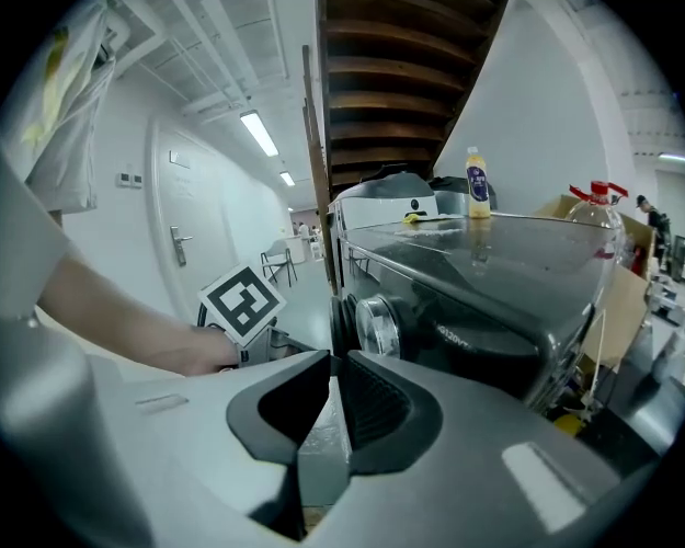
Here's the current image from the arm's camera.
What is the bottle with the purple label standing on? It is standing on top of the dark, boxy appliance.
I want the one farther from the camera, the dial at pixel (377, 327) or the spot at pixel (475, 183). the spot at pixel (475, 183)
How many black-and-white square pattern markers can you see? Just one
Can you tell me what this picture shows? A wide, round-edged view over a gripper's jaws shows a dark boxy appliance with bottles on and around it, a wooden staircase overhead, and a person's arm beside a white door on the left.
